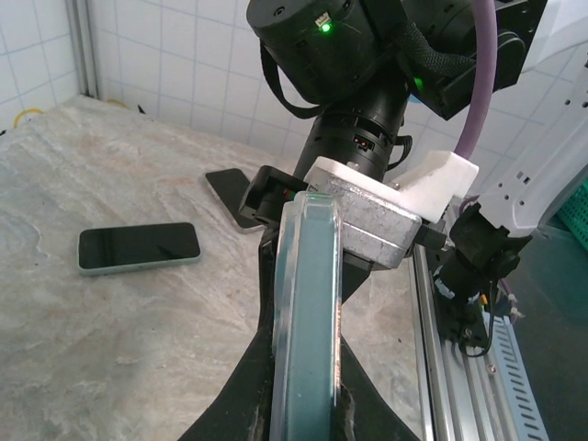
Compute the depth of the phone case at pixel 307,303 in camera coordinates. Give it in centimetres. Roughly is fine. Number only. 7
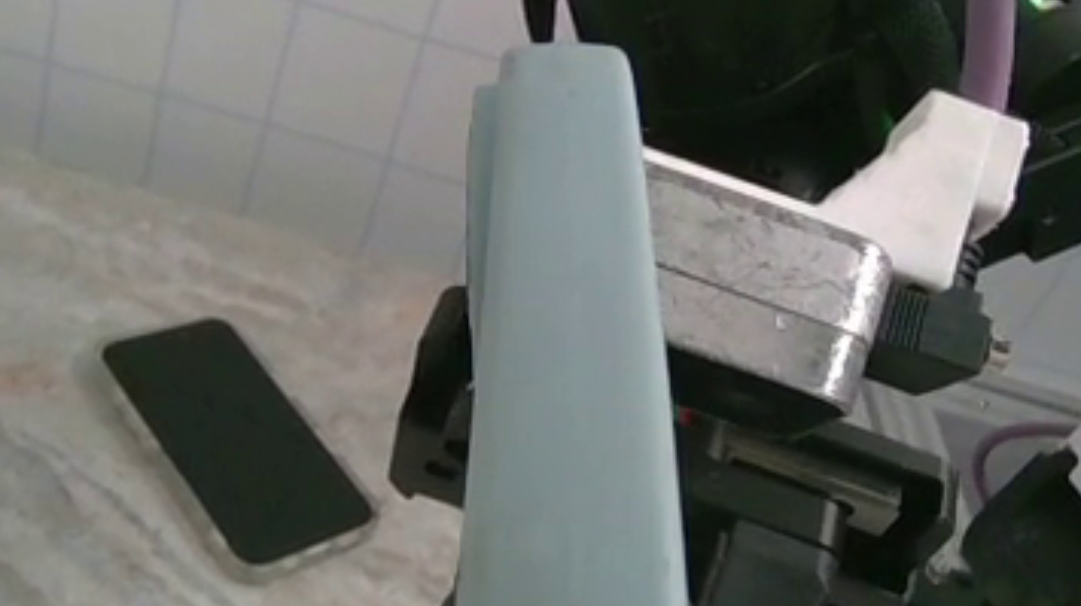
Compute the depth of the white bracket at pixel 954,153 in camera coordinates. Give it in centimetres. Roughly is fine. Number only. 17
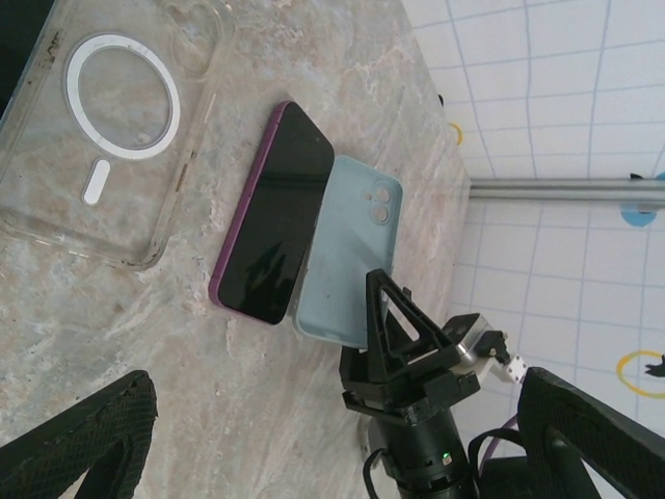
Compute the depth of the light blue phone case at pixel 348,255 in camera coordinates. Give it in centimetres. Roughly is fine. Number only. 33
